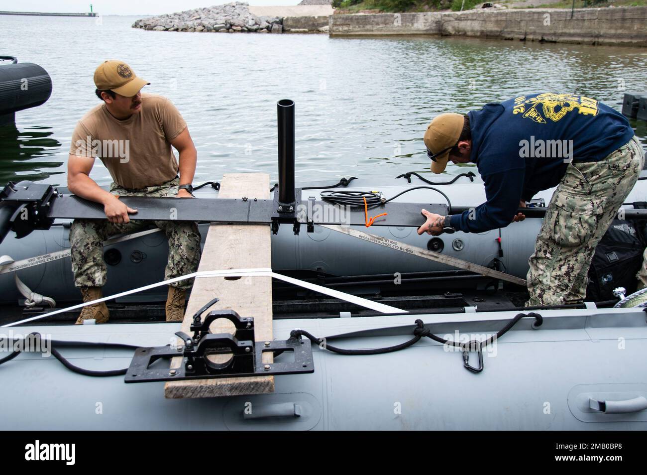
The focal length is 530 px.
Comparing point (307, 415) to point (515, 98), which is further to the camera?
point (515, 98)

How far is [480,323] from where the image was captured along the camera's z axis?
2.38 meters

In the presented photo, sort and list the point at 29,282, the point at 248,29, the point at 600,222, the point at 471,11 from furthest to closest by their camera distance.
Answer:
the point at 248,29, the point at 471,11, the point at 29,282, the point at 600,222

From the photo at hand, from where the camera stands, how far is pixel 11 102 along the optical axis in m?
8.31

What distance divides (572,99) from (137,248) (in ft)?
8.62

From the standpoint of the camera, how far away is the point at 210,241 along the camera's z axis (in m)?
2.92

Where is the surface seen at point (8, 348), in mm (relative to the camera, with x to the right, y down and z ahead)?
(-1312, 463, 2225)

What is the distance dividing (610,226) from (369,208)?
4.79 feet

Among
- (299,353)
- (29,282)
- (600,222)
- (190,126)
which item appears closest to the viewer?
(299,353)

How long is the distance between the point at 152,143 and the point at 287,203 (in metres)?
0.98

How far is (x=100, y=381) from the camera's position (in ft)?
6.98

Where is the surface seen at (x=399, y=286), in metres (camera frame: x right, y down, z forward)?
(0.51, 0.33, 3.55)

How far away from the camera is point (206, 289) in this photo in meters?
2.45

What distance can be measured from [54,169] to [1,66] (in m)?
2.00

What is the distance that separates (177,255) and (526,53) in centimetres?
1904

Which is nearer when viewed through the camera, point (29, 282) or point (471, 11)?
point (29, 282)

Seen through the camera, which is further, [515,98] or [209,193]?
[209,193]

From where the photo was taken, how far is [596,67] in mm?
15031

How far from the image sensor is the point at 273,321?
249 cm

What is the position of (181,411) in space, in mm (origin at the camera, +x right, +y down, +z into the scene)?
(-543, 665, 2045)

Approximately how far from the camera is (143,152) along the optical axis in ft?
10.9

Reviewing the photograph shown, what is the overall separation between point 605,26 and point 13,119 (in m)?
19.7

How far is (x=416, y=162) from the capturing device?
24.4ft
